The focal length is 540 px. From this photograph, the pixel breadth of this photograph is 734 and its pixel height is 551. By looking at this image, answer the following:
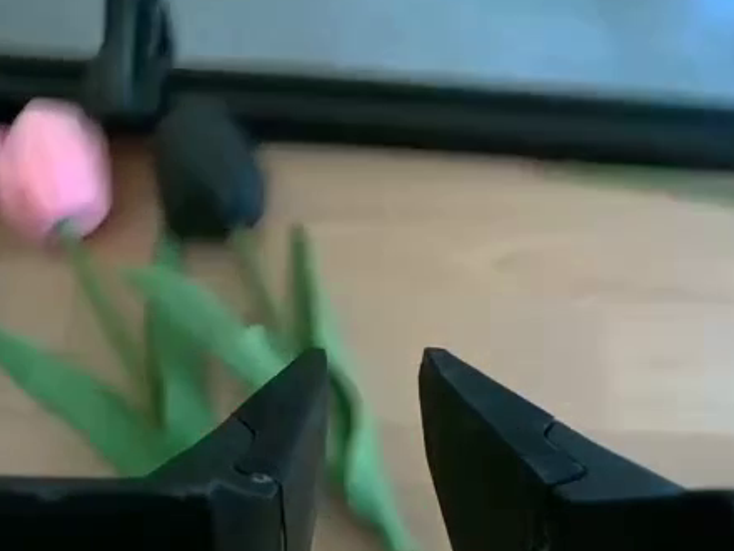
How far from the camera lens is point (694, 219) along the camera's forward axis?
9.02 inches

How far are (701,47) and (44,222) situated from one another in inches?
11.18

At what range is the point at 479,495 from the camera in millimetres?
71

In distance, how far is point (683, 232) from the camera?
22.6cm

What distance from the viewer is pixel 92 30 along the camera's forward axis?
0.212 meters

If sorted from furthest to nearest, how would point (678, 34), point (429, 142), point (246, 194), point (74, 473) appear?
point (678, 34)
point (429, 142)
point (246, 194)
point (74, 473)

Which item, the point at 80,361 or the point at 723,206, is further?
the point at 723,206

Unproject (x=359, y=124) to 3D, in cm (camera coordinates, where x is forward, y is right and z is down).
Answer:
(20.6, -0.3, -5.7)

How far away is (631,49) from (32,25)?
25.7 centimetres

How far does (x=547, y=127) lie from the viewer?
21.8 cm

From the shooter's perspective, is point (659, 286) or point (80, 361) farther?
point (659, 286)

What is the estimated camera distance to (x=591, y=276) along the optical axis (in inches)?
8.37

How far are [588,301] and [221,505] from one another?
0.192 m

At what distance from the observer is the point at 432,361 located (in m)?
0.099

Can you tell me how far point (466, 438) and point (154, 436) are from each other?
0.124 metres

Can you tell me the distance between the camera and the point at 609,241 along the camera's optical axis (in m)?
0.219

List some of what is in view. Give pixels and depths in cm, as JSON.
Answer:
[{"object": "pink-headed tulip", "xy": [52, 167], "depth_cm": 17.3}, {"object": "dark-headed tulip", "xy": [206, 172], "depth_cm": 18.2}]

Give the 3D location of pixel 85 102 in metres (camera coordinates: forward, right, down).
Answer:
(0.181, -0.099, -0.061)
